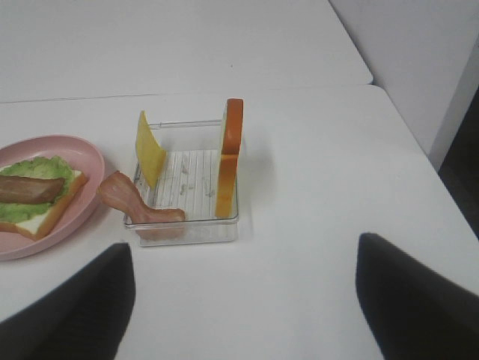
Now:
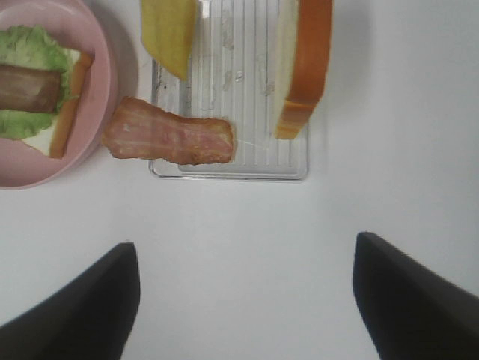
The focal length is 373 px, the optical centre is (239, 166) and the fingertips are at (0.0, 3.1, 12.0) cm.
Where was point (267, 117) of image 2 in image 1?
[210, 208]
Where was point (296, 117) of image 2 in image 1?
[228, 170]
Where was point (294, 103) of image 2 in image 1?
[226, 155]
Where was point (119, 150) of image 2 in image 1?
[107, 199]
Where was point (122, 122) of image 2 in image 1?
[112, 184]
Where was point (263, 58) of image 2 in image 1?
[208, 178]
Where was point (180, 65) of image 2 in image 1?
[152, 178]
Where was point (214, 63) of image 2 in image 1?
[175, 181]
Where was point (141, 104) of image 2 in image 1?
[126, 179]
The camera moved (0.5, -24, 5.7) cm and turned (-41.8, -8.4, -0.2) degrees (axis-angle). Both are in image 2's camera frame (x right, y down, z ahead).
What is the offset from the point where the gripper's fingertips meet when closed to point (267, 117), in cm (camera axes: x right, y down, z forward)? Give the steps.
Same point in image 1: (210, 208)
Lens distortion: small
With the camera's turn undone = (210, 208) rotated by (41.8, 8.4, 0.2) degrees = (268, -99)
Shift in y = -99 - 117 = -216 px
Pixels from centre = -99 - 166 = -265 px
Depth = (focal length × move down - pixels from centre × move ahead) / shift = (373 × (-24) - (-265) × 5.7) / (-216) = (-8952 - (-1510.5)) / (-216) = -7441.5 / (-216) = 34.5 cm
Right of the camera = (x - centre x) × depth / focal length = (267 - 239) × 34.5 / 373 = 2.6 cm
Down from the camera = (y - centre y) × depth / focal length = (117 - 166) × 34.5 / 373 = -4.5 cm
From the fingertips = (right, down, depth) - fingertips = (2.6, -4.5, 34.5) - (0.0, 3.1, 12.0) = (2.6, -7.6, 22.5) cm
If I closed now, would that point be between the fingertips? no
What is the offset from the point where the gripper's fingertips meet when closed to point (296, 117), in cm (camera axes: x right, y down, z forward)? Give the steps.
Same point in image 1: (228, 170)
Lens distortion: small
With the camera's turn undone = (228, 170) rotated by (41.8, 8.4, 0.2) degrees = (292, -162)
Shift in y = -162 - 117 = -279 px
Pixels from centre = -162 - 166 = -328 px
Depth = (focal length × move down - pixels from centre × move ahead) / shift = (373 × (-24) - (-328) × 5.7) / (-279) = (-8952 - (-1869.6)) / (-279) = -7082.4 / (-279) = 25.4 cm
Right of the camera = (x - centre x) × depth / focal length = (296 - 239) × 25.4 / 373 = 3.9 cm
Down from the camera = (y - centre y) × depth / focal length = (117 - 166) × 25.4 / 373 = -3.3 cm
From the fingertips = (right, down, depth) - fingertips = (3.9, -3.3, 25.4) - (0.0, 3.1, 12.0) = (3.9, -6.4, 13.4) cm
If I closed now, would that point be between the fingertips? no
